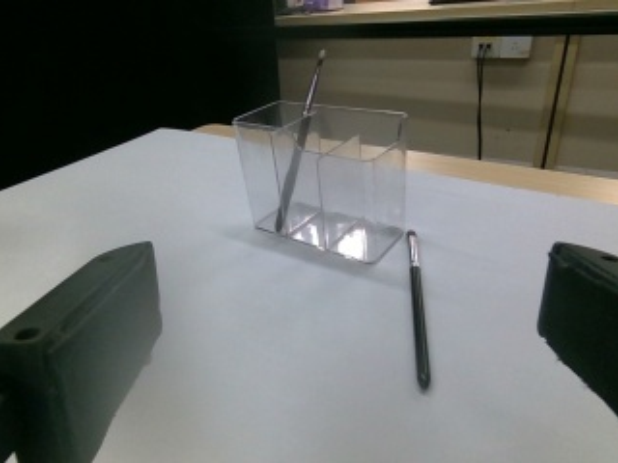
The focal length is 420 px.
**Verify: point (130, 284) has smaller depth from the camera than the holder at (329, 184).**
Yes

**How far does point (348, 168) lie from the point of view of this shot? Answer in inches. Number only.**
11.2

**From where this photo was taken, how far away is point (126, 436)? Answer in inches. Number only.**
8.5

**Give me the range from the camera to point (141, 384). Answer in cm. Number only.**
24.5

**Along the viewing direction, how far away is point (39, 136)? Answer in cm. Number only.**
88.7

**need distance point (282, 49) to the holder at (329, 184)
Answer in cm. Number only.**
159.6

